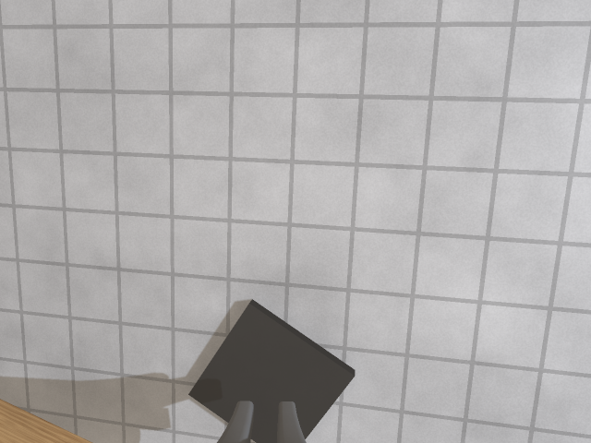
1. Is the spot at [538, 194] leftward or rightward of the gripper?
Right.
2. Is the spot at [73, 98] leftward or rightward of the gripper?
Left.
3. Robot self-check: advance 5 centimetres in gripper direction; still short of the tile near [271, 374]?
No.
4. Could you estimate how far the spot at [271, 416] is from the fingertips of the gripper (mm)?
36 millimetres.
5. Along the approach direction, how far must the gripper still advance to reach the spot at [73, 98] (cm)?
5.8 centimetres.
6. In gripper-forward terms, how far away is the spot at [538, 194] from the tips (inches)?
0.8 inches.
